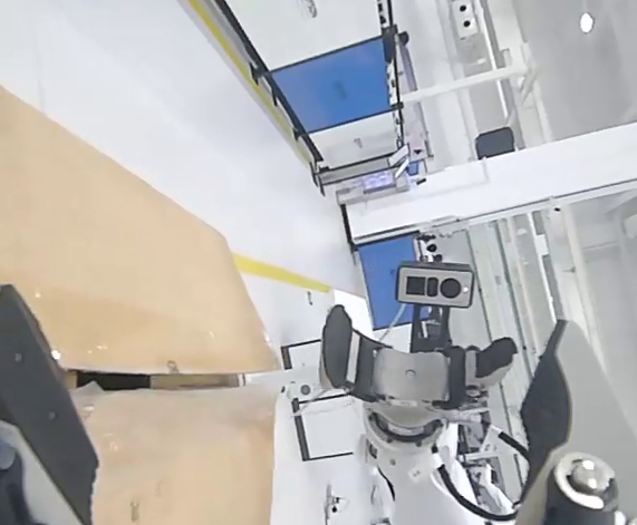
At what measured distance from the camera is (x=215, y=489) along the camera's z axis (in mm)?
315

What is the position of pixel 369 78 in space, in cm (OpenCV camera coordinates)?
(39.1, -141.1, 422.0)

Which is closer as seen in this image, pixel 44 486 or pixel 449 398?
pixel 44 486

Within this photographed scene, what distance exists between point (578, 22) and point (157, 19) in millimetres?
5808

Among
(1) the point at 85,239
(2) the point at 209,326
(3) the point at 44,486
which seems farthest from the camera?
(2) the point at 209,326

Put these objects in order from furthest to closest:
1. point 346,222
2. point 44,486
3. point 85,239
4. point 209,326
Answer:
point 346,222, point 209,326, point 85,239, point 44,486

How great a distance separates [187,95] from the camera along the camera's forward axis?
8.415 feet

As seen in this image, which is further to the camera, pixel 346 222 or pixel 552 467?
pixel 346 222

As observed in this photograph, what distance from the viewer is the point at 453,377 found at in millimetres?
394

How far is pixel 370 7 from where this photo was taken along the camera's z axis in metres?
3.440

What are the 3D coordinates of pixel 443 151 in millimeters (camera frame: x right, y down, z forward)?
(1510, -1346, 6664)

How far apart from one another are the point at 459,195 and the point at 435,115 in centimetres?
129.7

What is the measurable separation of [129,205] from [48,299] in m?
0.105

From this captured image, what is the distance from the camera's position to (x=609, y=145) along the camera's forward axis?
538.7 cm

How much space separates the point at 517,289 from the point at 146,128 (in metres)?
6.194

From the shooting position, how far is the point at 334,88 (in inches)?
166.25

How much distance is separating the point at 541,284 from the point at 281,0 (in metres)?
5.364

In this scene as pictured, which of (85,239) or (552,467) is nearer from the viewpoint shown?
(552,467)

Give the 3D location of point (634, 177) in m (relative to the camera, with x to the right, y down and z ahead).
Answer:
(3.030, -0.811, 5.298)

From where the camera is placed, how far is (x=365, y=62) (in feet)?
13.150

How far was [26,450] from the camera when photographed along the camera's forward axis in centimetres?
7.4

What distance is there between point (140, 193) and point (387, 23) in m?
3.719

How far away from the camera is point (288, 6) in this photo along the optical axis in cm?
326.3
